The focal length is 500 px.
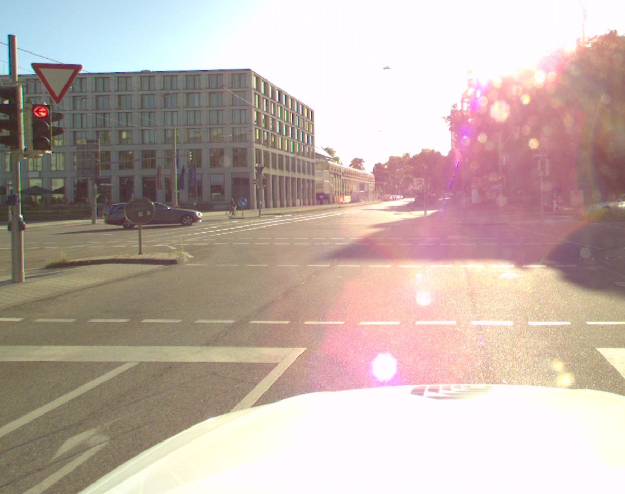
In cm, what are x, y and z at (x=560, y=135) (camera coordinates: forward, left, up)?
(3752, -2036, 888)

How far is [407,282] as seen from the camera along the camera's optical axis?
29.9 ft

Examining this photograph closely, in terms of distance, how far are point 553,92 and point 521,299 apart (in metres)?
37.6

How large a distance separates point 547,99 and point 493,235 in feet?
87.7

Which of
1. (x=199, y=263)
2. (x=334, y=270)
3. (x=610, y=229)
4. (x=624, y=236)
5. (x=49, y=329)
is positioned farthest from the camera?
(x=610, y=229)

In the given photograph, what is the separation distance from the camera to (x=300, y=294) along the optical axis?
856 cm

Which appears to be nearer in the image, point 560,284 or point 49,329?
point 49,329

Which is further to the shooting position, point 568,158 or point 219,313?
point 568,158

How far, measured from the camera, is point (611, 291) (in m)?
7.43

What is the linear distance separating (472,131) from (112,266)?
1566 inches

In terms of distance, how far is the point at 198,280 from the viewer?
34.1 feet

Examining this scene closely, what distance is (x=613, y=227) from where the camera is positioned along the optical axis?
18.6 meters

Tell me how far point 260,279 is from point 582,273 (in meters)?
6.32

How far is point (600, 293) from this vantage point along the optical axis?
7.28 metres

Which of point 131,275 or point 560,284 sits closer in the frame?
point 560,284

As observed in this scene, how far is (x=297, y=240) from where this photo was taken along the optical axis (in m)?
18.7

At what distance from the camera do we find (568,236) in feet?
53.9

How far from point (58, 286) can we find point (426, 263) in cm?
691

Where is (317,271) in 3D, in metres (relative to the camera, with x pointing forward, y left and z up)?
(10.90, -0.21, -0.50)

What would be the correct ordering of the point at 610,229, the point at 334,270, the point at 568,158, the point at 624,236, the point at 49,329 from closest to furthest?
the point at 49,329 → the point at 334,270 → the point at 624,236 → the point at 610,229 → the point at 568,158

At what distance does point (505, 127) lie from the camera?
4092cm

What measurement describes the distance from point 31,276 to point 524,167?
41241 mm

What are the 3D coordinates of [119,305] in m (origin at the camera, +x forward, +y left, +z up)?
(8.47, 2.64, -0.79)
